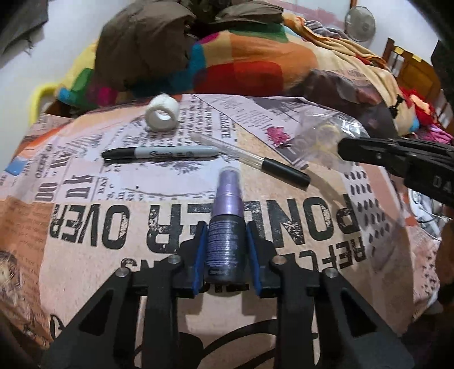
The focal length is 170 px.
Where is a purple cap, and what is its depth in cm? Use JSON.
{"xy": [227, 201], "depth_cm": 11.8}
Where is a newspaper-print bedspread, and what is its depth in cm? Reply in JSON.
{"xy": [144, 205], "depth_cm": 13.6}
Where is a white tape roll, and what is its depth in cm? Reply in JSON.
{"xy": [163, 109], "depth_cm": 16.1}
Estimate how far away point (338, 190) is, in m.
0.150
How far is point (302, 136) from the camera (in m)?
0.140
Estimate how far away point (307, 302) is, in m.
0.048
